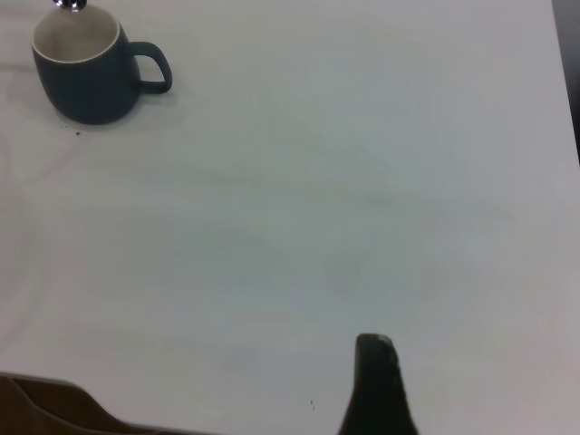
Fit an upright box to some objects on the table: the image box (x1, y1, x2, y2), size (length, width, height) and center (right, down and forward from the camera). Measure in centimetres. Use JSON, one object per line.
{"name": "dark blue mug", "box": [32, 5, 172, 124], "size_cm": [11.4, 6.5, 9.6], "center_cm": [-18.0, -14.3, 54.8]}

